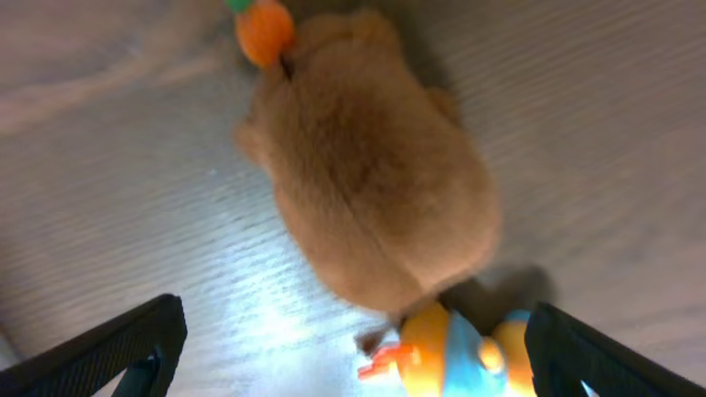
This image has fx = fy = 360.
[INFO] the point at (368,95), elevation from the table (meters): 0.07
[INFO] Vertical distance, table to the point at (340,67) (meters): 0.06
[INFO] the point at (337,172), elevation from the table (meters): 0.07
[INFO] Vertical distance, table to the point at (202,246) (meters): 0.00
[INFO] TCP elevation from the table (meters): 0.10
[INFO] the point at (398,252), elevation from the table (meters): 0.08
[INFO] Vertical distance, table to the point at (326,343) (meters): 0.00
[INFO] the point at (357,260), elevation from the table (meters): 0.08
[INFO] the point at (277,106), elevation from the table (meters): 0.06
